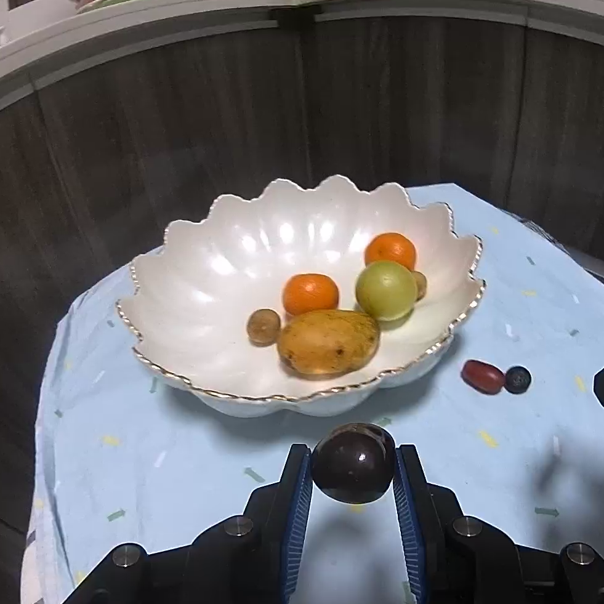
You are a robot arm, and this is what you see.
When painting this scene from back to front, would the dark purple round fruit at pixel (354, 462) be painted after the green fruit at pixel (385, 286)? yes
Moving straight at a fixed speed, which of the dark purple round fruit at pixel (354, 462) or the green fruit at pixel (385, 286) would take the camera fewer seconds to touch? the dark purple round fruit
